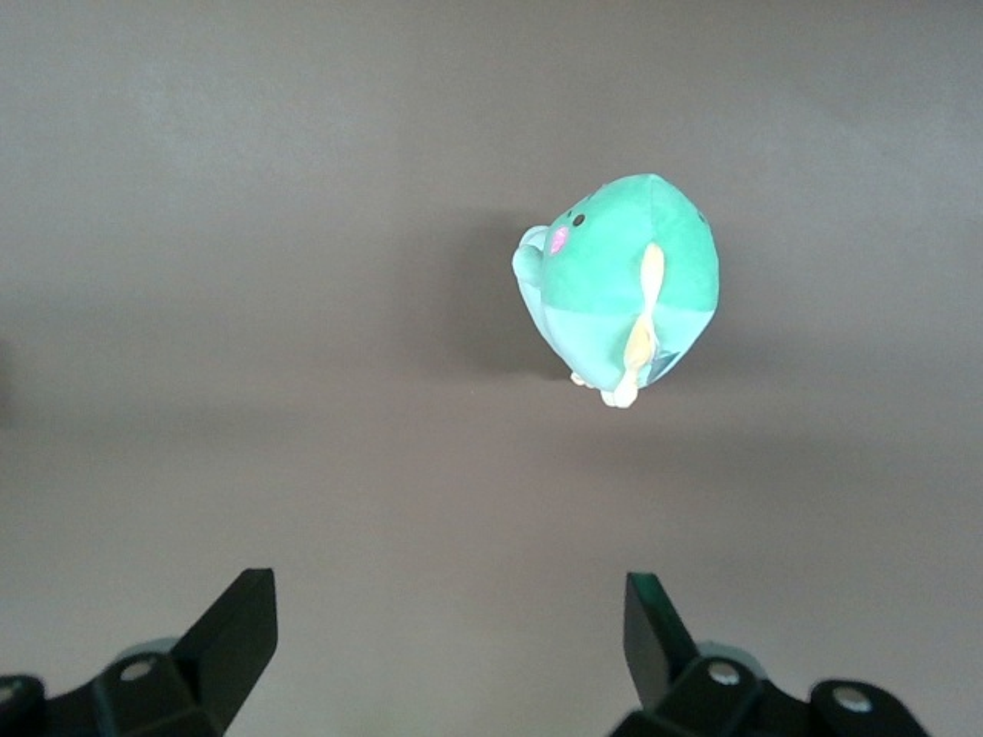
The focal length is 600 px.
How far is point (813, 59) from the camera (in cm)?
44.8
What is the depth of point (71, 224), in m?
0.48
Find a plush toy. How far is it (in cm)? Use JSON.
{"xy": [619, 280], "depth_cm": 31.5}
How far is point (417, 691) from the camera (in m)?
0.59
